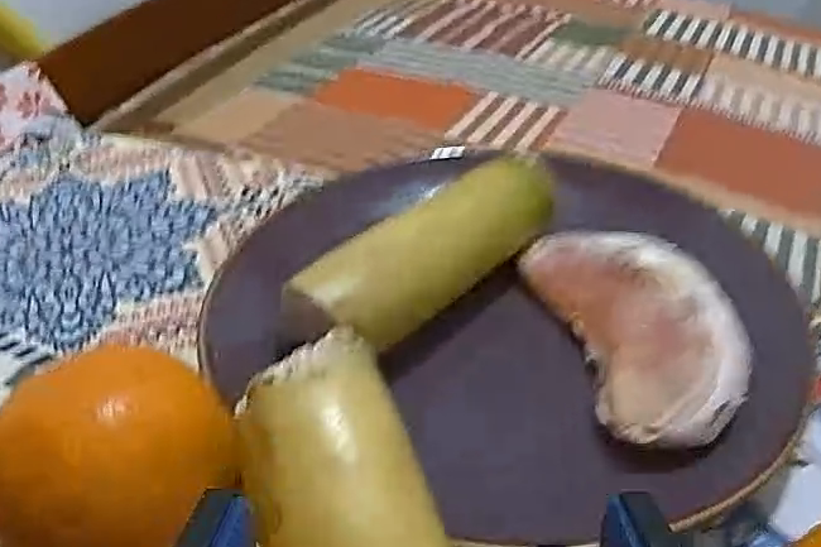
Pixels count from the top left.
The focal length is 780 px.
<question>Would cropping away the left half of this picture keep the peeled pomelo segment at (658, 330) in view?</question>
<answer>yes</answer>
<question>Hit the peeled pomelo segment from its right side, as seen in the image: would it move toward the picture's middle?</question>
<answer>yes</answer>
